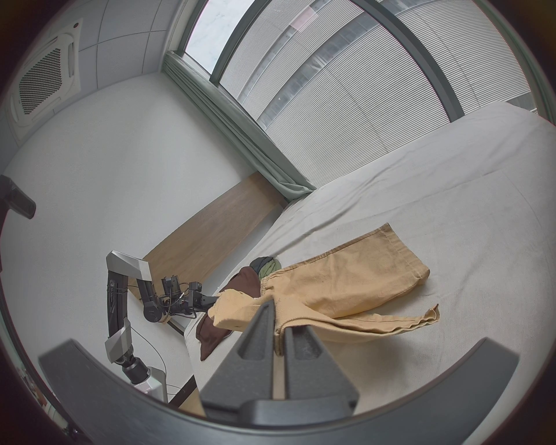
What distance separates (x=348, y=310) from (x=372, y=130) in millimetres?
1154

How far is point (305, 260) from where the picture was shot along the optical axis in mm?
522

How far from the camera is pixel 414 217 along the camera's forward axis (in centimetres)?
31.5

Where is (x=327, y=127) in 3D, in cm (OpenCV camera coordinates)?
(38.1, -73.5, 100.2)

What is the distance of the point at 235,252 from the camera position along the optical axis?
1128 millimetres

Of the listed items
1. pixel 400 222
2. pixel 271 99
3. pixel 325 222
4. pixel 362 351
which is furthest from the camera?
pixel 271 99

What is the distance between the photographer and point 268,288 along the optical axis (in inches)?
19.19

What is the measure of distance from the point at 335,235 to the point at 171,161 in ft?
4.352

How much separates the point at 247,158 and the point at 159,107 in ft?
3.652

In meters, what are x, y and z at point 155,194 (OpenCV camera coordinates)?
(-0.903, -0.216, 0.914)

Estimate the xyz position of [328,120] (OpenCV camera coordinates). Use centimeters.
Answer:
(38.6, -77.6, 96.6)

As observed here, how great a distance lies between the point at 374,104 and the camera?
28.83 inches

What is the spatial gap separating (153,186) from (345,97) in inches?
60.85

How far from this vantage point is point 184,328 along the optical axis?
0.781 m

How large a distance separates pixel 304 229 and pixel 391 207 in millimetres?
433

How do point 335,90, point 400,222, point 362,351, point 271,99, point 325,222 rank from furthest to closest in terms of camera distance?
point 271,99, point 335,90, point 325,222, point 400,222, point 362,351

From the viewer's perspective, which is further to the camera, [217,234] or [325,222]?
[217,234]

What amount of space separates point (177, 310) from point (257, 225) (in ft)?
3.109

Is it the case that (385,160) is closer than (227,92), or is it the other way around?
(385,160)

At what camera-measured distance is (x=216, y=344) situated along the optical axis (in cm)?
43.2

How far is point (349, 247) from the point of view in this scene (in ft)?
1.388

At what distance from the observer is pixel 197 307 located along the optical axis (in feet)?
1.419
